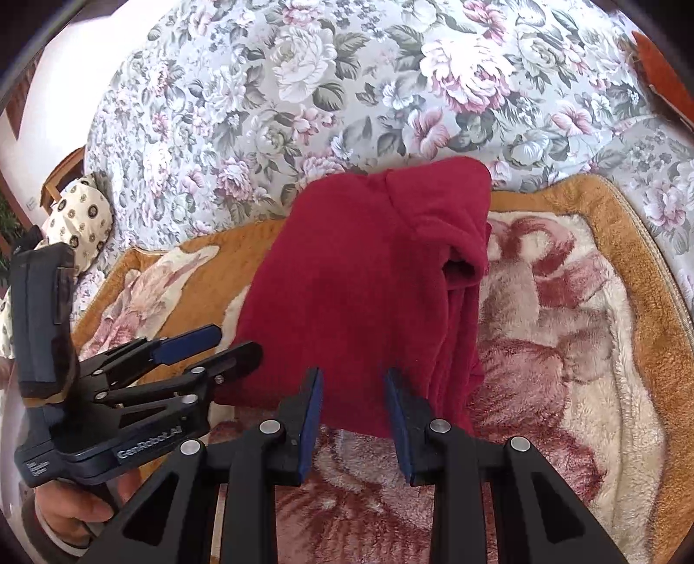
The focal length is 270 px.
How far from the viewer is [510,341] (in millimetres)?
159

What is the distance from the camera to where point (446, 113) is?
0.24 metres

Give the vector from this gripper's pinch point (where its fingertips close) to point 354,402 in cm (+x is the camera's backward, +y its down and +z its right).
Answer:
(-0.6, 1.3, 0.2)

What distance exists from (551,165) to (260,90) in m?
0.42

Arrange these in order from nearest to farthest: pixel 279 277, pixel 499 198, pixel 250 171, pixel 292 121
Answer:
pixel 279 277, pixel 499 198, pixel 292 121, pixel 250 171

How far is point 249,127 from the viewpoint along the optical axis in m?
0.32

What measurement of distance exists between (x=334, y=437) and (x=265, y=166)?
1.208 feet

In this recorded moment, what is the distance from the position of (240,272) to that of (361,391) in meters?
0.26

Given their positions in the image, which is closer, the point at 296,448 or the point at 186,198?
the point at 296,448

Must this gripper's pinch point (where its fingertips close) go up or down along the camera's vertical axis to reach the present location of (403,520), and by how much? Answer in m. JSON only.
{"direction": "down", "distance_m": 0.084}

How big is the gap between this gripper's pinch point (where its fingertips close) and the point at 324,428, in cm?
6.2

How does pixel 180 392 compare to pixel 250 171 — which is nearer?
pixel 180 392

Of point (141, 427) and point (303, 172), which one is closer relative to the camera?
point (141, 427)

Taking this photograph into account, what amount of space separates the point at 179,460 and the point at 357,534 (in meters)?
0.12

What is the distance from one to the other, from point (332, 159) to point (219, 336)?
26.6cm

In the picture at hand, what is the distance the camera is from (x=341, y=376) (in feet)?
0.46

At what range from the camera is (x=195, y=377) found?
0.12 meters

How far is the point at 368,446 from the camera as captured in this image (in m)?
0.15

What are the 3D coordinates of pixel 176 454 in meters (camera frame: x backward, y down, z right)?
(-0.060, 0.045, -0.053)

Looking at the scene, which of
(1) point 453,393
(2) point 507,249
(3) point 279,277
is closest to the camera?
(1) point 453,393

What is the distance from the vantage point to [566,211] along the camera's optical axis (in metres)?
0.21

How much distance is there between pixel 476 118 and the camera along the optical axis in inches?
9.14

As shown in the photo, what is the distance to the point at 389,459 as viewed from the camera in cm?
14.1

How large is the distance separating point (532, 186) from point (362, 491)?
1.208ft

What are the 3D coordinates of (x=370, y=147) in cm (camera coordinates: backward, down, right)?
(-29.6, -20.4, 2.6)

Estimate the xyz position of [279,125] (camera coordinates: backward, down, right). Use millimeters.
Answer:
(-309, -262, -100)

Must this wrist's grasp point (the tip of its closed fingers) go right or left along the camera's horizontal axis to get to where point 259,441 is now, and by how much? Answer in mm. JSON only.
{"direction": "left", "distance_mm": 28}
